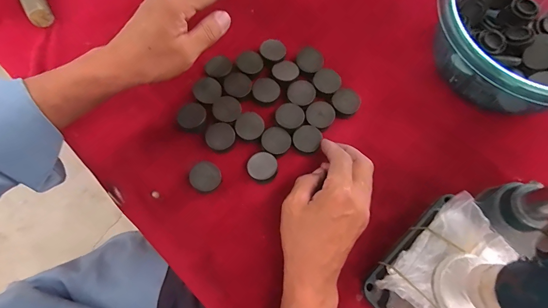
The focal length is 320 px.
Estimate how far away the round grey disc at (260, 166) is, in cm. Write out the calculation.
Edge pixels: (246, 166), (277, 166)
Actual size ≈ 3.5 cm
Size in the image = 277 - 246 = 31 px
Distance = focal length × actual size / size in the image = 320 × 3.5 / 31 = 36.1 cm
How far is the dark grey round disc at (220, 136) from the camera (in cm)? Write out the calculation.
Edge pixels: (204, 136), (235, 136)
Actual size ≈ 3.5 cm
Size in the image = 235 - 204 = 31 px
Distance = focal length × actual size / size in the image = 320 × 3.5 / 31 = 36.1 cm
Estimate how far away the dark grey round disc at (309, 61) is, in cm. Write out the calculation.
Edge pixels: (295, 60), (324, 60)
Actual size ≈ 3.5 cm
Size in the image = 324 - 295 = 29 px
Distance = focal length × actual size / size in the image = 320 × 3.5 / 29 = 38.6 cm
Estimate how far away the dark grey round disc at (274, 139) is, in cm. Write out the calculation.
Edge pixels: (260, 141), (291, 141)
Actual size ≈ 3.5 cm
Size in the image = 291 - 260 = 31 px
Distance = focal length × actual size / size in the image = 320 × 3.5 / 31 = 36.1 cm
